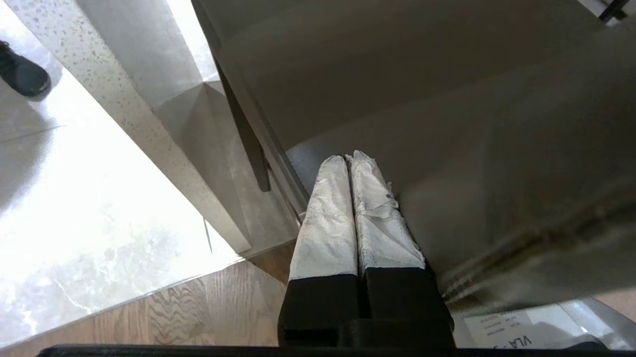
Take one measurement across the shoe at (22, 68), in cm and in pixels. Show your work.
True span ≈ 10.8 cm
Edge pixels: (10, 86), (29, 59)
Apparent span = √((29 - 10)² + (86 - 59)²) = 33 px
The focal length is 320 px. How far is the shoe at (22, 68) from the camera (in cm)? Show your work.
Distance = focal length · true span / apparent span = 320 · 10.8 / 33 = 104.7 cm
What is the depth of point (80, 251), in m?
0.82
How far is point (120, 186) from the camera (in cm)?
90.8
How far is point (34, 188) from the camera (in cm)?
90.2
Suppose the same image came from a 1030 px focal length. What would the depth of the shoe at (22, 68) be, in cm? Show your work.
Distance = focal length · true span / apparent span = 1030 · 10.8 / 33 = 337.1 cm
